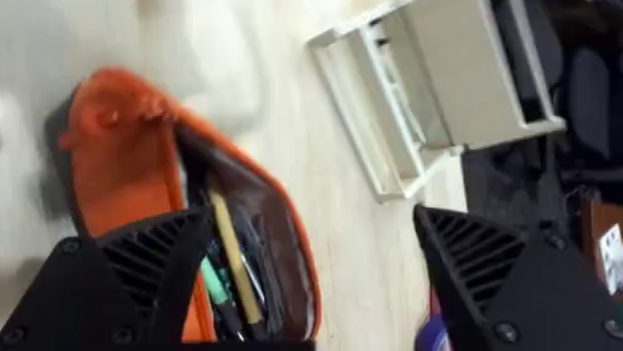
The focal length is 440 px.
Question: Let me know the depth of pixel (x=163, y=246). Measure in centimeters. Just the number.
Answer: 16.6

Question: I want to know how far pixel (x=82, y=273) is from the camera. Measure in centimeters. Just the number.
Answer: 14.2

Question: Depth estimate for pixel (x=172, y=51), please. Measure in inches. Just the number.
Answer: 13.5

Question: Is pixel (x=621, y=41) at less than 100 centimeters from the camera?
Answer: no

